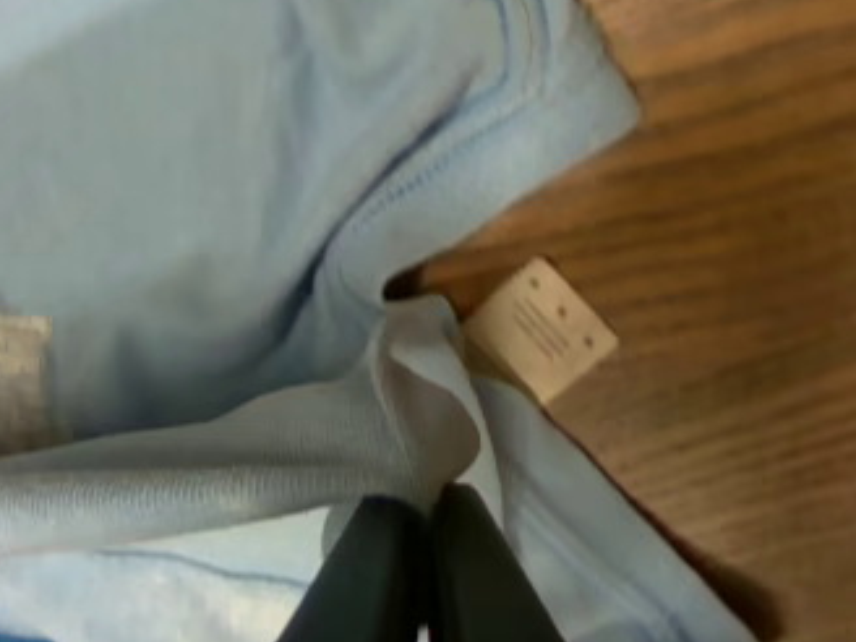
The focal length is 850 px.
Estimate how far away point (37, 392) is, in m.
0.225
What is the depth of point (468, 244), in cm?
19.0
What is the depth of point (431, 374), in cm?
17.8
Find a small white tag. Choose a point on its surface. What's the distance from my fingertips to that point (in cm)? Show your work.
Where the fingertips would meet: pixel (418, 529), depth ≈ 9.5 cm
Small white tag: pixel (536, 327), depth ≈ 19.0 cm
Forward = object depth - fingertip depth = 19.0 - 9.5 = 9.5 cm
Right of the fingertips ≈ 2.6 cm
Down from the fingertips ≈ -1.0 cm
Straight-line distance = sqrt(forward^2 + right^2 + down^2) = sqrt(9.5^2 + 2.6^2 + (-1.0)^2) = 9.9 cm
